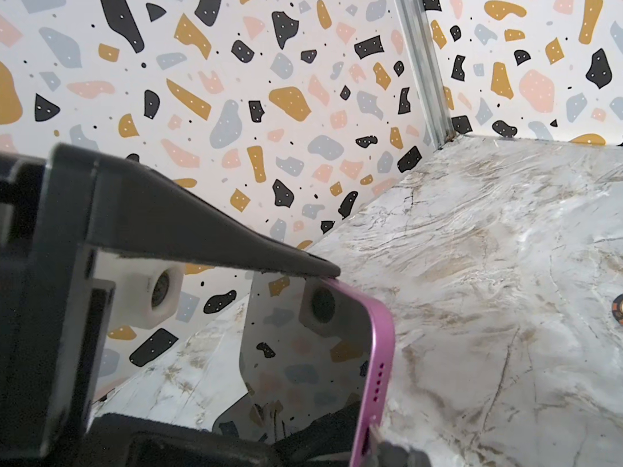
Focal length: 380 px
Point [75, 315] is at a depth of 108mm.
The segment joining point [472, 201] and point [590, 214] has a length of 144mm.
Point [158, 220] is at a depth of 109mm.
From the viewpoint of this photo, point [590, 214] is 346mm away.
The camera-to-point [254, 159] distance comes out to 595mm.
